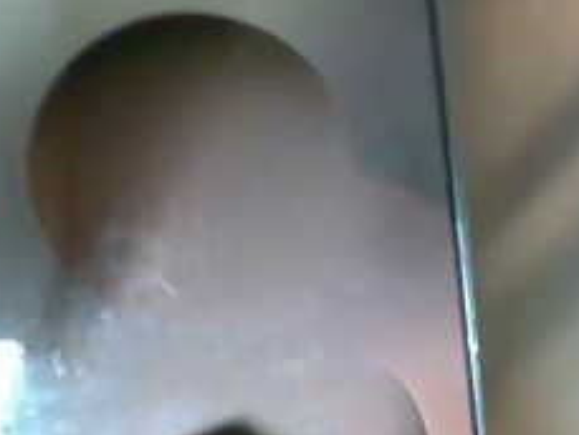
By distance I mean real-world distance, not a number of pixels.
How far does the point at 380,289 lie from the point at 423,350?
14 mm

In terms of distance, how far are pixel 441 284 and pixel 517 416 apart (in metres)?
0.371

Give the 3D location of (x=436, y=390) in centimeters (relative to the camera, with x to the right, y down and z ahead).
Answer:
(2.5, 3.0, 13.8)

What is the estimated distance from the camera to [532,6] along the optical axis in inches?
9.59

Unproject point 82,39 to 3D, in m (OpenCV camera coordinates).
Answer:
(-0.027, -0.023, 0.111)

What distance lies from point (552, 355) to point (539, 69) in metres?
0.220

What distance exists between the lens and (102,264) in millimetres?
121

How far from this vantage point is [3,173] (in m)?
0.115

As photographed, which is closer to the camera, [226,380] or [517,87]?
[226,380]

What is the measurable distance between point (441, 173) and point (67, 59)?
0.185 feet

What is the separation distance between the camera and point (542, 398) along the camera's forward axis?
18.59 inches

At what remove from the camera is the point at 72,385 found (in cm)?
12.6

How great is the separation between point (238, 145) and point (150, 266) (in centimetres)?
2.2

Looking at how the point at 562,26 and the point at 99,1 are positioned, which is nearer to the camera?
the point at 99,1

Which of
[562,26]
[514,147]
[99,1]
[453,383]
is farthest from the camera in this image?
[514,147]

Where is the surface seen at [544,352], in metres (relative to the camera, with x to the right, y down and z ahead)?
(0.137, 0.072, 0.427)

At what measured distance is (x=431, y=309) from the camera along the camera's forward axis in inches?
5.24

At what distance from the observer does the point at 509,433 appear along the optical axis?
0.484m

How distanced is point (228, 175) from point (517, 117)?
0.182 metres

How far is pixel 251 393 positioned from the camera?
131 mm

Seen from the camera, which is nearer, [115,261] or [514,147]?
[115,261]

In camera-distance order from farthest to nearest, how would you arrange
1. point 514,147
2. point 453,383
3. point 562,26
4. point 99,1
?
point 514,147 → point 562,26 → point 453,383 → point 99,1

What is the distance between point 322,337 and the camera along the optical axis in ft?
0.426
